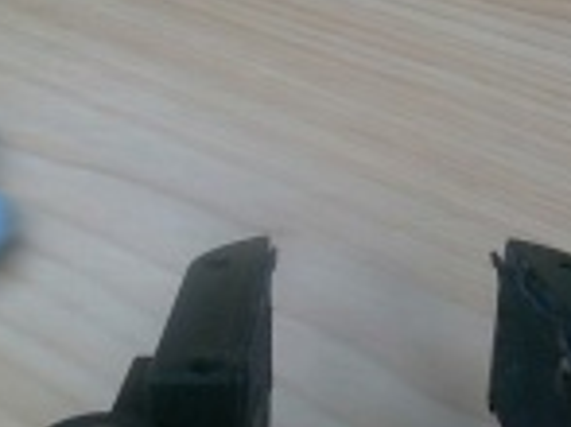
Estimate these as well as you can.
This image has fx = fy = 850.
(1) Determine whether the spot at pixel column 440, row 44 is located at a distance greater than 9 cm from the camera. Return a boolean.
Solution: true
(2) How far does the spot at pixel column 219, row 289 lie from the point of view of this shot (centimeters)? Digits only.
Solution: 8.9
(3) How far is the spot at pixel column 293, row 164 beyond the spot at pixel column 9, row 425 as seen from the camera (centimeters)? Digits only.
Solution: 2.9
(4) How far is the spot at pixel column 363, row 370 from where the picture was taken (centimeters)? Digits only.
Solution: 15.2
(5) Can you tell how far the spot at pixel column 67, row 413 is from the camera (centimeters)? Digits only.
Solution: 14.9
